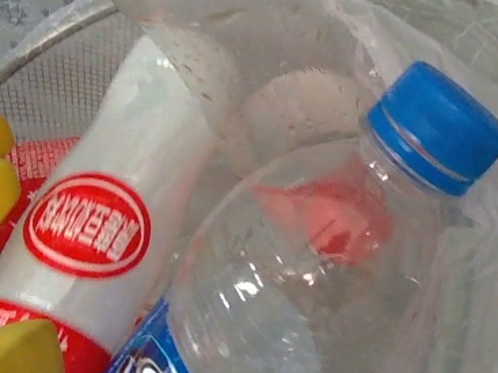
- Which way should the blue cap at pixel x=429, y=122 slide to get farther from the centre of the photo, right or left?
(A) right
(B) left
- (A) right
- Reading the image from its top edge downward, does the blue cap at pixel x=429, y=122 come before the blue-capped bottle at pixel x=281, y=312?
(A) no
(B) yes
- (B) yes
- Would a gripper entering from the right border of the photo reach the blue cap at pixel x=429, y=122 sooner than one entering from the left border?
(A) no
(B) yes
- (B) yes
